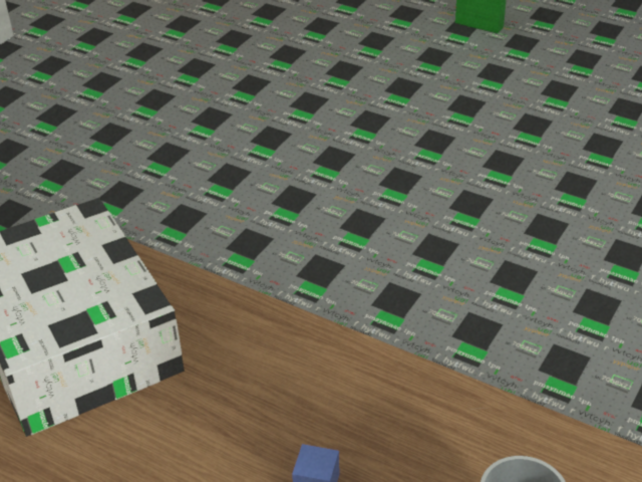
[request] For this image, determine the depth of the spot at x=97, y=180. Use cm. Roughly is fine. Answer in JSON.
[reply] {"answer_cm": 278}
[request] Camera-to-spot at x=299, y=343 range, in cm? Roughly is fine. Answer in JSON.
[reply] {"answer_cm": 107}
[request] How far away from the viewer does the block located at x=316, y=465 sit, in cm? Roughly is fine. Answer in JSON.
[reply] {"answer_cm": 91}
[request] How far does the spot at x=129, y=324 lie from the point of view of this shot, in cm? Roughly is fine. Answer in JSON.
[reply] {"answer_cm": 97}
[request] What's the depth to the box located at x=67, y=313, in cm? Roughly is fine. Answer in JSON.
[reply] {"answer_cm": 99}
